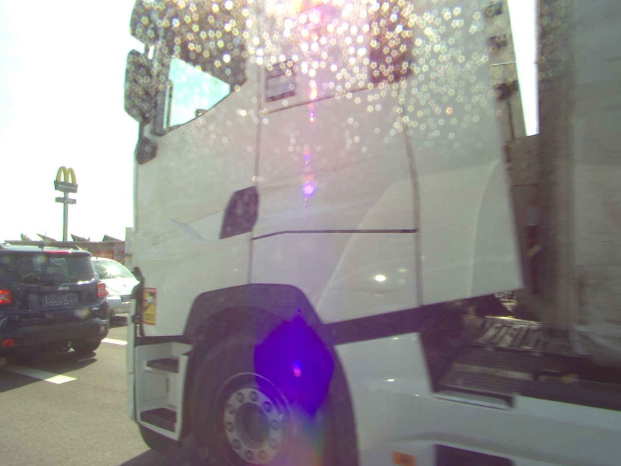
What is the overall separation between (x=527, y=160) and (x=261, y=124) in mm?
1476

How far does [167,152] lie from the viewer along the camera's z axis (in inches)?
113

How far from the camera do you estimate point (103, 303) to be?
6.35 m

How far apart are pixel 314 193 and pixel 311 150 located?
0.22 metres

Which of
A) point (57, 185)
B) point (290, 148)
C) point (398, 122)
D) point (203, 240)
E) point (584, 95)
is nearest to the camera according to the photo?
point (584, 95)

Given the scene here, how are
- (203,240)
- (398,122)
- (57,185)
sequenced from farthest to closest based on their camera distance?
(57,185), (203,240), (398,122)

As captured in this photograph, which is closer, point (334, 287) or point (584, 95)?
point (584, 95)

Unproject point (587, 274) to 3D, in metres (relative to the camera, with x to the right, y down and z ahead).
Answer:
(1.03, 0.15, 1.64)

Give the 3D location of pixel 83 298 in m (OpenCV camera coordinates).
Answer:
(-3.20, 0.88, 5.95)

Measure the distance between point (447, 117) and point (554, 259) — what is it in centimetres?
74

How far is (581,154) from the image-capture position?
5.61ft

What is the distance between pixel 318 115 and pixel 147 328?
7.87 meters

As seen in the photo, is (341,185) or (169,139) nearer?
(341,185)

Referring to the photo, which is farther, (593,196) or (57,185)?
(57,185)

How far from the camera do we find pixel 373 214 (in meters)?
2.14

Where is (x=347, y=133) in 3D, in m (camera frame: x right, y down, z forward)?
(0.19, -0.49, 2.24)

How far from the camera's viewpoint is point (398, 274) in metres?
2.08

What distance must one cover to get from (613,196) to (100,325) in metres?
6.39

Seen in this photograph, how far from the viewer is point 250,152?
2.54 m

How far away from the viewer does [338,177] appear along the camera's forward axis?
2.25 m

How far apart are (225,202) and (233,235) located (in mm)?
201

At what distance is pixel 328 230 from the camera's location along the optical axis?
2.27 m

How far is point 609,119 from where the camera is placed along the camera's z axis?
1.65 metres
